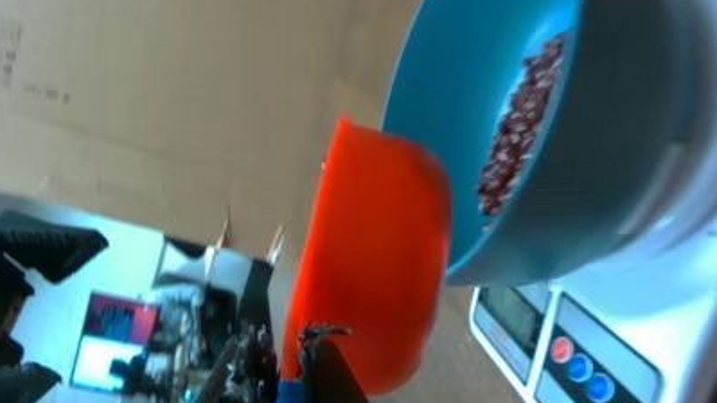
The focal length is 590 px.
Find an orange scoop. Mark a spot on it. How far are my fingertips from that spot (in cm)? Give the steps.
Where the fingertips would meet: at (299, 367), depth ≈ 9.5 cm
Orange scoop: at (374, 256), depth ≈ 11.5 cm
Forward = object depth - fingertip depth = 11.5 - 9.5 = 2.0 cm
Right of the fingertips ≈ 1.5 cm
Down from the fingertips ≈ -1.4 cm
Straight-line distance = √(forward² + right² + down²) = √(2.0² + 1.5² + (-1.4)²) = 2.9 cm
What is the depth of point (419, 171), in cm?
12.5
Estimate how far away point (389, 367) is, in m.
0.12
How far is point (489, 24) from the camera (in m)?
0.30
